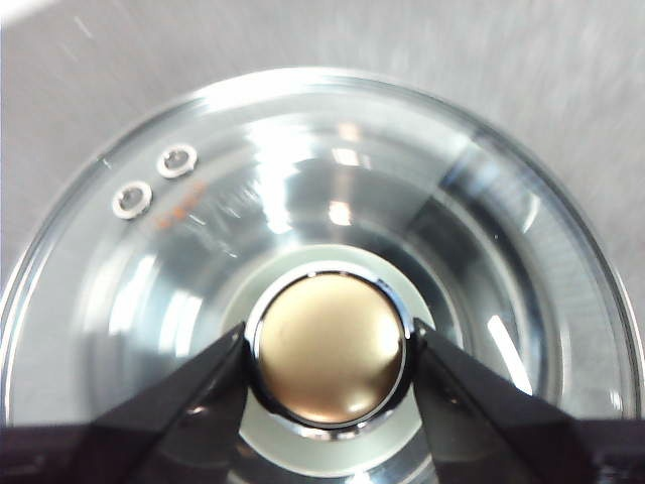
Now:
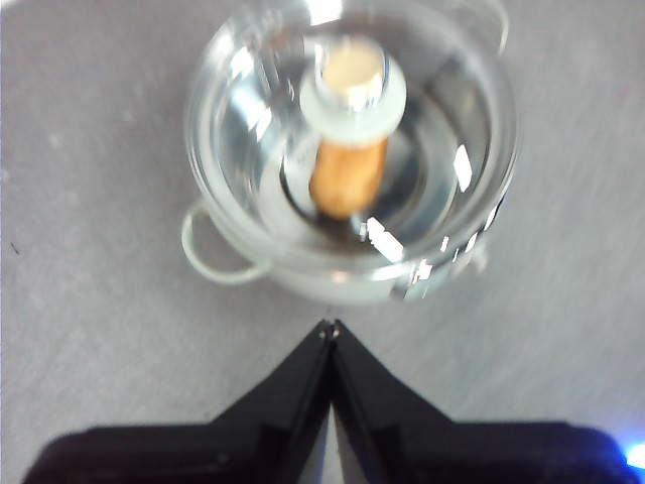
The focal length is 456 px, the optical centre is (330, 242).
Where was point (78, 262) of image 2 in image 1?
out of view
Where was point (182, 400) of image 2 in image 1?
out of view
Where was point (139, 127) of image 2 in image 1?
hidden
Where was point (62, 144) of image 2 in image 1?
out of view
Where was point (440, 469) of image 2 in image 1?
on the gripper
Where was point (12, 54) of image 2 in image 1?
out of view
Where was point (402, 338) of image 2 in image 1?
out of view
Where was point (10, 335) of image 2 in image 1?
out of view
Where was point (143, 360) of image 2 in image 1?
out of view
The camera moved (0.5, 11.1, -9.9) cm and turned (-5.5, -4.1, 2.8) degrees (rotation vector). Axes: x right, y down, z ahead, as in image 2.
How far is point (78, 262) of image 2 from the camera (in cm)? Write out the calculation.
Same point in image 1: out of view, so can't triangulate
Depth by eye ≈ 47.0 cm
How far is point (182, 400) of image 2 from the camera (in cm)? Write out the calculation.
Same point in image 1: out of view, so can't triangulate
Depth by eye ≈ 43.1 cm
